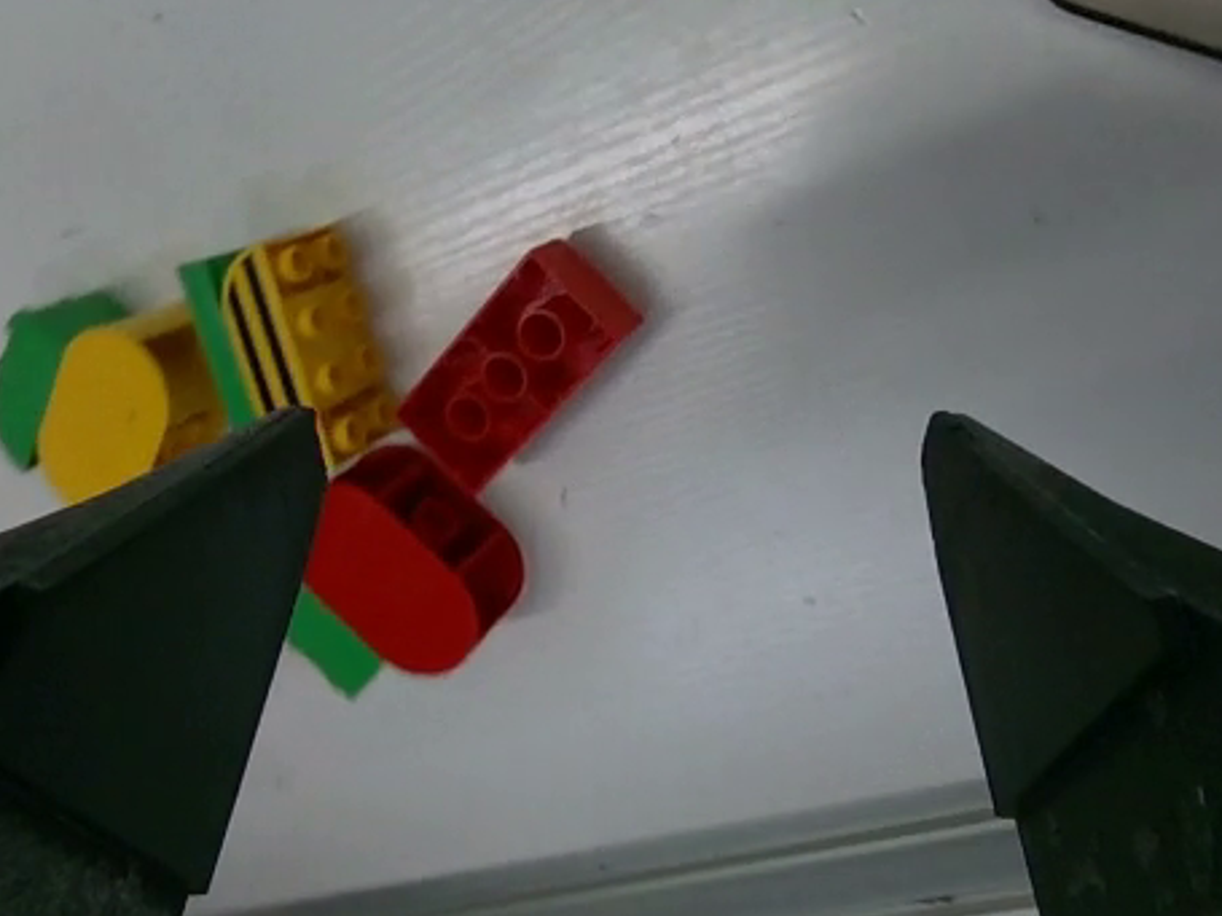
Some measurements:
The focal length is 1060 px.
Teleop here, how wide is the red lego at <557, 315> so I can set the jaws in centimetres? Roughly is fine. Leave out the unit. 3
Looking at the yellow lego at <294, 299>, how wide is it in centimetres? Roughly is fine. Leave out the unit. 4
Compare the depth of the red lego at <557, 315> and the green lego at <36, 334>. Which is farther? green lego
Looking at this photo, what's the depth of the yellow lego at <294, 299> in centimetres? Roughly is fine. Leave out the unit. 28
Can you estimate how long the yellow lego at <294, 299> is in centimetres? Roughly is fine. Leave out the unit. 6
What distance separates the red lego at <557, 315> from the green lego at <36, 334> in centimetres? Roughly is fine. Leave out the unit. 16
